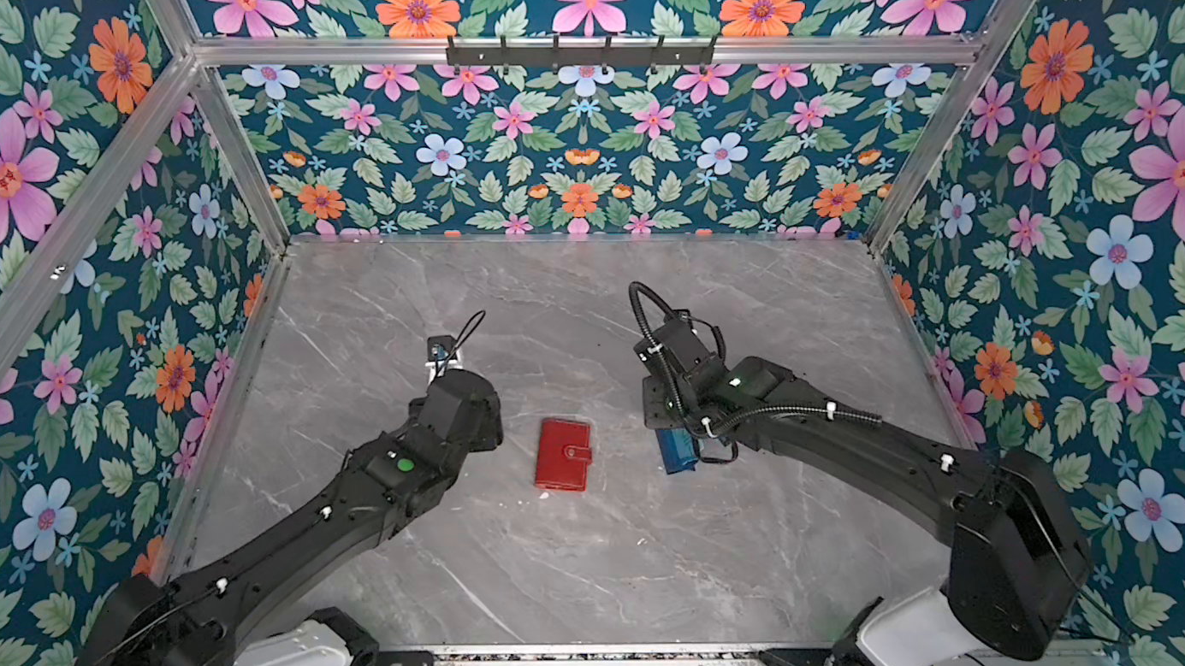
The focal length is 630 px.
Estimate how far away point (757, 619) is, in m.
0.81
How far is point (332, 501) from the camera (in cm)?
54.3
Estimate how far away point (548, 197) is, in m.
1.19
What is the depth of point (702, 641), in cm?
79.6
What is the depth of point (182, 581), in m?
0.45
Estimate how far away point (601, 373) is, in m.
1.04
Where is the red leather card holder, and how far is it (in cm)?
(563, 448), 93.2 cm
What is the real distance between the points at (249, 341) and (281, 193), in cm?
28.5
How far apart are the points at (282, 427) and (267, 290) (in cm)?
34.8
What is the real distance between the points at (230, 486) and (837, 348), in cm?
99.6
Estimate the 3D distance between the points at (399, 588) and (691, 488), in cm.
43.3
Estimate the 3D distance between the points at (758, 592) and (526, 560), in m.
0.31
